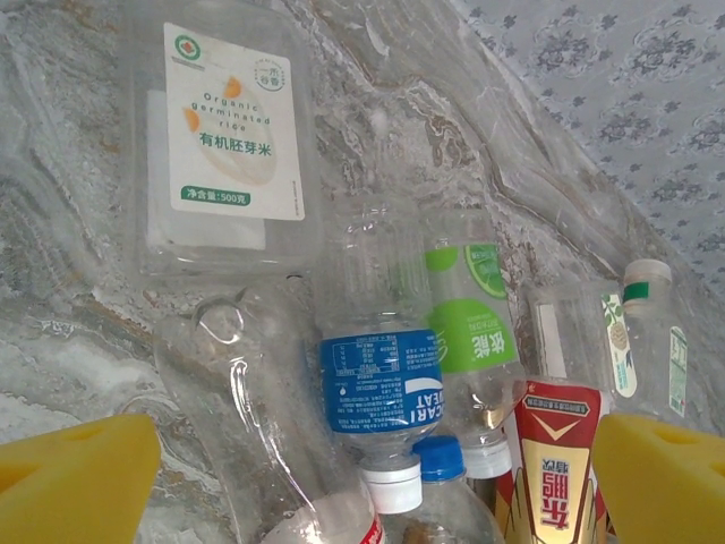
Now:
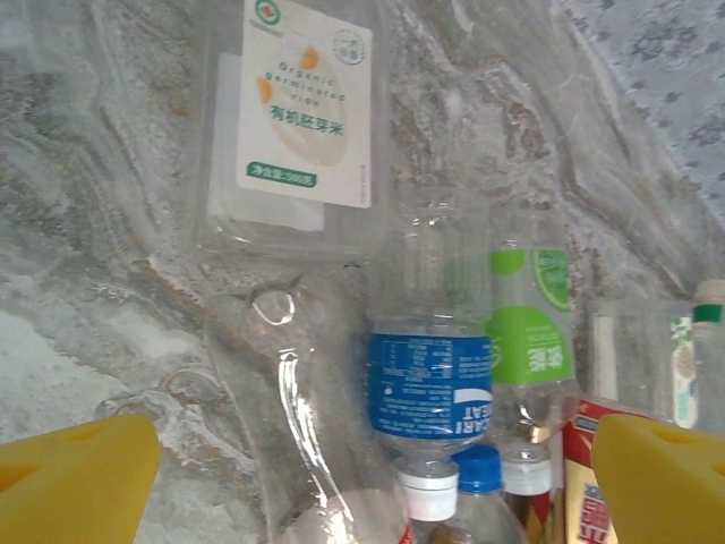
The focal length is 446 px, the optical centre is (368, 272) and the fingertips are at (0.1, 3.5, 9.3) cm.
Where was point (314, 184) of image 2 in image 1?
[248, 202]
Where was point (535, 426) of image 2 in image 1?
[487, 410]
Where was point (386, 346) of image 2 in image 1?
[336, 349]
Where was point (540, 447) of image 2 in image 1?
[496, 430]
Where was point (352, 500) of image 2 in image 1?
[321, 506]
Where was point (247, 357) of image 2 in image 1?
[201, 377]
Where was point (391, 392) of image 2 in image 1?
[345, 392]
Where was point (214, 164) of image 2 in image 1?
[150, 194]
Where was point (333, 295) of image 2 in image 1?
[280, 307]
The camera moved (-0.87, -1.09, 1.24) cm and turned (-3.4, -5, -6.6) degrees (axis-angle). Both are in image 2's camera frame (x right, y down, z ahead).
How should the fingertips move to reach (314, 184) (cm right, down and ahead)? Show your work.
Match in image 1: (248, 202)
Lens distortion: small
With the camera's turn undone = (248, 202) rotated by (3.4, 5, 6.6) degrees = (298, 165)
Shift in y = 165 - 184 = -19 px
Pixels from centre = 165 - 272 = -107 px
Depth = (focal length · move down - pixels from centre · move ahead) / shift = (446 · (-1.09) - (-107) · 1.24) / (-19) = (-486.14 - (-132.68)) / (-19) = -353.46 / (-19) = 18.6 cm
Right of the camera = (x - centre x) · depth / focal length = (314 - 368) · 18.6 / 446 = -2.3 cm
Down from the camera = (y - centre y) · depth / focal length = (184 - 272) · 18.6 / 446 = -3.7 cm
Offset = (right, down, depth) - fingertips = (-2.3, -3.7, 18.6) - (0.1, 3.5, 9.3) = (-2.4, -7.2, 9.3) cm
Between the fingers? no
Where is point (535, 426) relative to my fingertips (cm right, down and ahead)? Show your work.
Match in image 1: (487, 410)
Lens distortion: small
With the camera's turn undone = (487, 410) rotated by (3.4, 5, 6.6) degrees = (512, 400)
Shift in y = 400 - 426 = -26 px
Pixels from centre = 400 - 272 = 128 px
Depth = (focal length · move down - pixels from centre · move ahead) / shift = (446 · (-1.09) - 128 · 1.24) / (-26) = (-486.14 - 158.72) / (-26) = -644.86 / (-26) = 24.8 cm
Right of the camera = (x - centre x) · depth / focal length = (535 - 368) · 24.8 / 446 = 9.3 cm
Down from the camera = (y - centre y) · depth / focal length = (426 - 272) · 24.8 / 446 = 8.6 cm
Offset = (right, down, depth) - fingertips = (9.3, 8.6, 24.8) - (0.1, 3.5, 9.3) = (9.2, 5.1, 15.5) cm
Between the fingers? no
